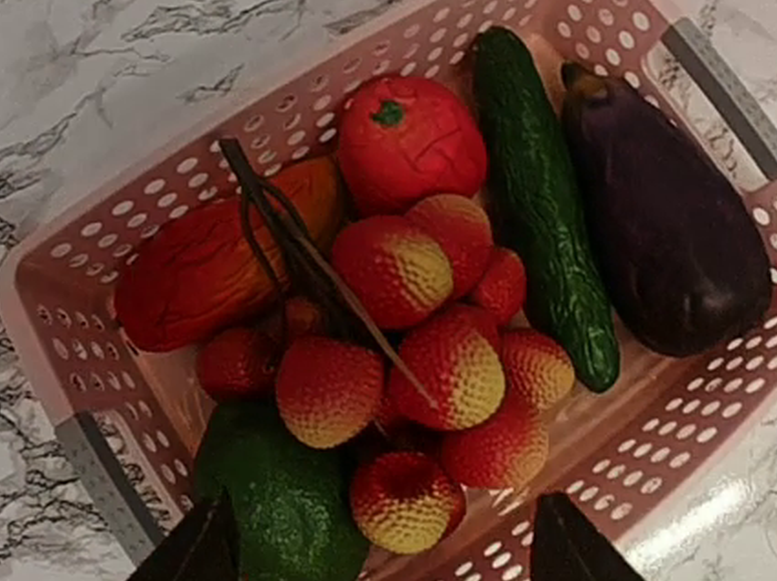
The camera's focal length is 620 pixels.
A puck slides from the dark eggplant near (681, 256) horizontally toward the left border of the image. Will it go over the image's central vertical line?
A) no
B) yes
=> B
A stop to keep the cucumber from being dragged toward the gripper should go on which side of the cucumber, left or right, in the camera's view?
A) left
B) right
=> A
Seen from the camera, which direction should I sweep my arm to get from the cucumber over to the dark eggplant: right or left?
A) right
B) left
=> A
